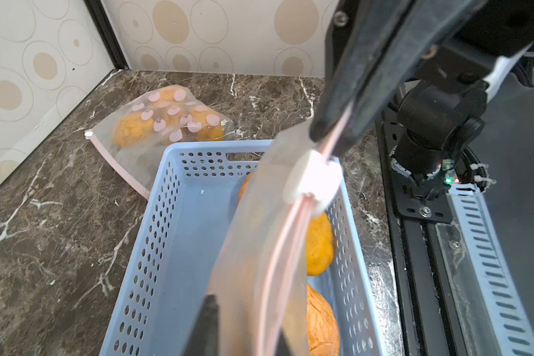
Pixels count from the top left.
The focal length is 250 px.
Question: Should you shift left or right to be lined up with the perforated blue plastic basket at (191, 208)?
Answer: Left

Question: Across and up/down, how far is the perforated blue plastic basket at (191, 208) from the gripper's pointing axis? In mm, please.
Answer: Left 75 mm / down 158 mm

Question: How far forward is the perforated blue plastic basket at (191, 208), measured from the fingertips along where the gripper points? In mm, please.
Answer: Roughly 275 mm

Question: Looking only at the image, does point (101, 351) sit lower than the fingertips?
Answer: Yes

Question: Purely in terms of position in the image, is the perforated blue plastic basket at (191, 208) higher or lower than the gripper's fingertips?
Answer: Higher

